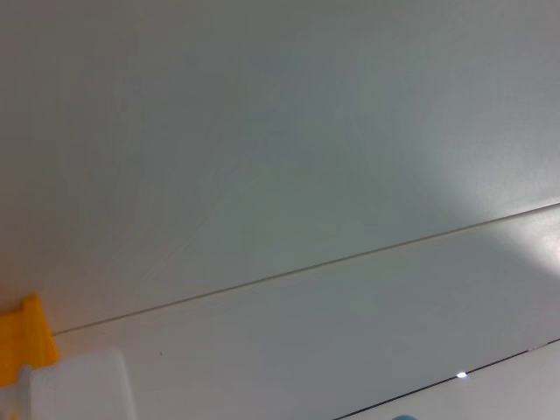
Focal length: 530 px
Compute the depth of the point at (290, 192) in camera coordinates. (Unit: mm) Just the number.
454

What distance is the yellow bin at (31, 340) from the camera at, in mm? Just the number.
402

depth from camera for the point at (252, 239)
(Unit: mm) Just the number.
478

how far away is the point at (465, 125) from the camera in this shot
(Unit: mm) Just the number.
475

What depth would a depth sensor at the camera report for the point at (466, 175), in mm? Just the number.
527

